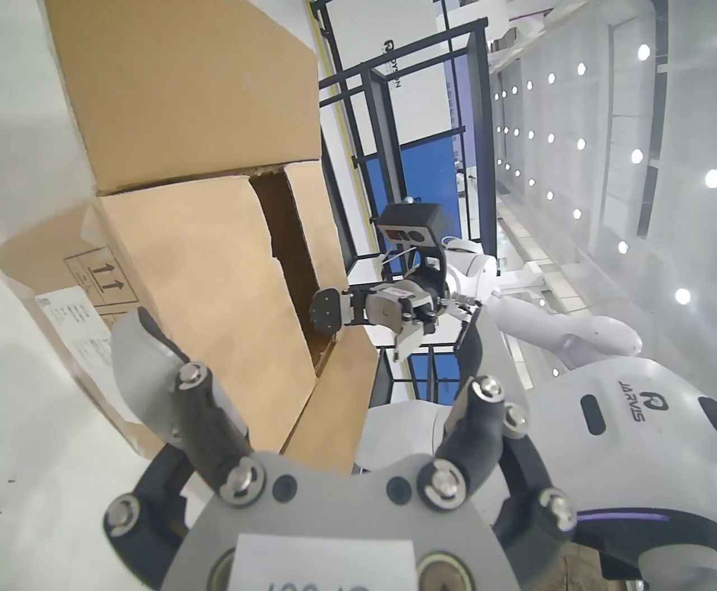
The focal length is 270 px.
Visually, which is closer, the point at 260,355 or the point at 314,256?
the point at 260,355

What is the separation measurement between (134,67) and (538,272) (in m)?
6.955

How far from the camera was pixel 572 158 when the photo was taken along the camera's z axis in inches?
205.15

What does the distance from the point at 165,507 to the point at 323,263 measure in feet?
1.009

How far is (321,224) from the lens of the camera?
14.18 inches

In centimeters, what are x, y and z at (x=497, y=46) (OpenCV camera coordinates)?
(287.7, -471.8, 459.8)

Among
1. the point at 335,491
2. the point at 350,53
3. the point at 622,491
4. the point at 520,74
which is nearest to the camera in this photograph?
the point at 335,491

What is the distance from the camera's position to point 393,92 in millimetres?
2565

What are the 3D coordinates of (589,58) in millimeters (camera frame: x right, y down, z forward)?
(4396, -4308, 4194)

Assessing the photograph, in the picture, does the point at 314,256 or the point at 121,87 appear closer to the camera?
the point at 121,87

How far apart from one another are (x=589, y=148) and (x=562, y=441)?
711.6 centimetres

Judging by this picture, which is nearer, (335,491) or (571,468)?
(335,491)

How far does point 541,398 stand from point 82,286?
619 mm

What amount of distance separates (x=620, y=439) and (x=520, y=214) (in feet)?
23.760

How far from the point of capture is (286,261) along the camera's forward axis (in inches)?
14.43

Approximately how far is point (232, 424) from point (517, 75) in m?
7.494

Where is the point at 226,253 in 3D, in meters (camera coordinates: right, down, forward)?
(-0.084, -0.034, 0.194)

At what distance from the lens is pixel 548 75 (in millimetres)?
4779

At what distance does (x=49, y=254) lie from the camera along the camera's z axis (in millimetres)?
152

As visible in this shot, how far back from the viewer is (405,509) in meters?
0.053

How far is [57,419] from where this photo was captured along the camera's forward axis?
202 mm

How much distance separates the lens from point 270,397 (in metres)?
0.229

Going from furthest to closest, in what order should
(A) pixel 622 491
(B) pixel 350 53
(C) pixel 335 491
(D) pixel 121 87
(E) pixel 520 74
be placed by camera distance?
(E) pixel 520 74, (B) pixel 350 53, (A) pixel 622 491, (D) pixel 121 87, (C) pixel 335 491
